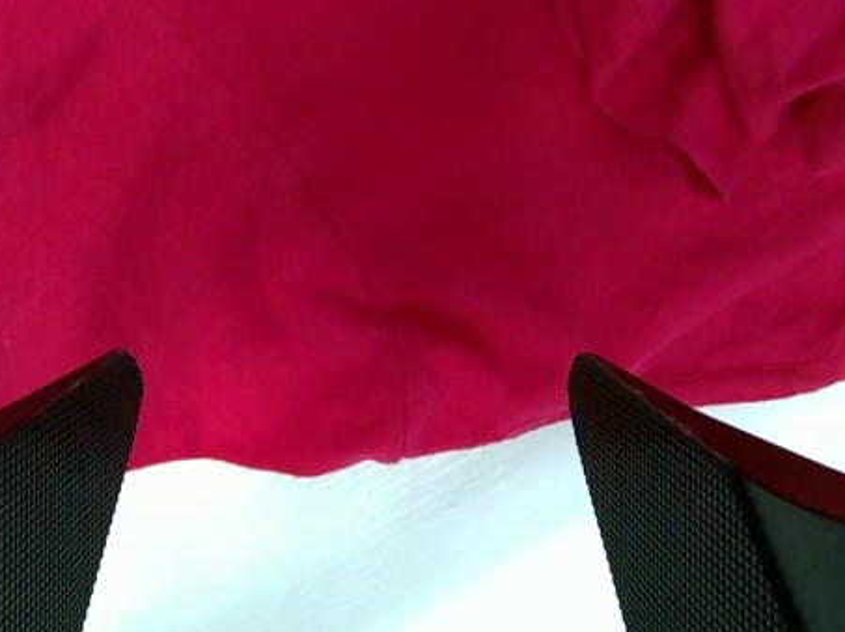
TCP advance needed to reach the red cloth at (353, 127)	5.9 cm.
